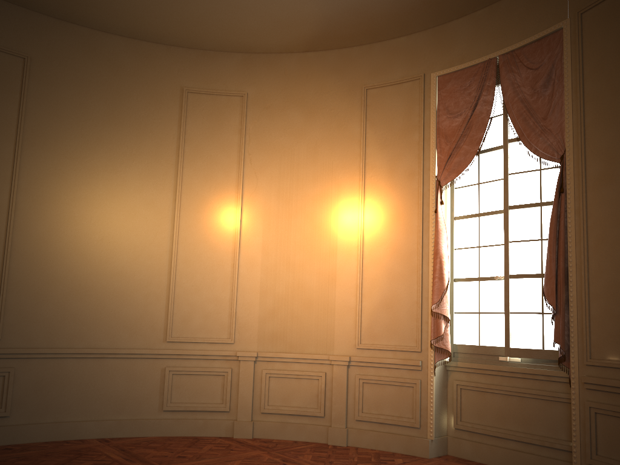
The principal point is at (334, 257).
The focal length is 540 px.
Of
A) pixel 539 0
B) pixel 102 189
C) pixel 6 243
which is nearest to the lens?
pixel 539 0

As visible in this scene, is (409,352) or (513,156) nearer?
(513,156)

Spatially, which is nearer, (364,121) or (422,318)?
(422,318)

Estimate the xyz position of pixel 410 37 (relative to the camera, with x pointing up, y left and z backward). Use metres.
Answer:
(2.31, -0.80, -5.65)

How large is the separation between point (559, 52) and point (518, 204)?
130 cm

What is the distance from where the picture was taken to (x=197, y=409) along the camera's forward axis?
563cm

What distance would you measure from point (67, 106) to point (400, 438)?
15.6 ft

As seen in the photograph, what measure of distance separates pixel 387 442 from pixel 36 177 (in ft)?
14.2

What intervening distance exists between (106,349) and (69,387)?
0.50 meters

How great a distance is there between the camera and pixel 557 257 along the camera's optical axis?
4280 millimetres

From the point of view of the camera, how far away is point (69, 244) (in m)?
5.45

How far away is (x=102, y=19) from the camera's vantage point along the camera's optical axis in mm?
5550

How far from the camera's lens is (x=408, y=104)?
219 inches

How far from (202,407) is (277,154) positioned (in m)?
2.85

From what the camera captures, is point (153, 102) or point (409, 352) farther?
point (153, 102)

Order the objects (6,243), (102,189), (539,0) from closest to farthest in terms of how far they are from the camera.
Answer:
(539,0) < (6,243) < (102,189)

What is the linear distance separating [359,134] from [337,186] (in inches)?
23.7

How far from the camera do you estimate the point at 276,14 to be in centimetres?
538

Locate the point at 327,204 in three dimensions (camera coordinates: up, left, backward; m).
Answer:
(0.57, 0.08, -5.80)

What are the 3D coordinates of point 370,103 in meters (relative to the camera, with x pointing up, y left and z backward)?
(1.66, -0.39, -5.78)

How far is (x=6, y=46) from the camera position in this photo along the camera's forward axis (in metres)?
5.26

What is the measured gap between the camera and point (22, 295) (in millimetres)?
5188

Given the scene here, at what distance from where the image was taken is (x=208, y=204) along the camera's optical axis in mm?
5924
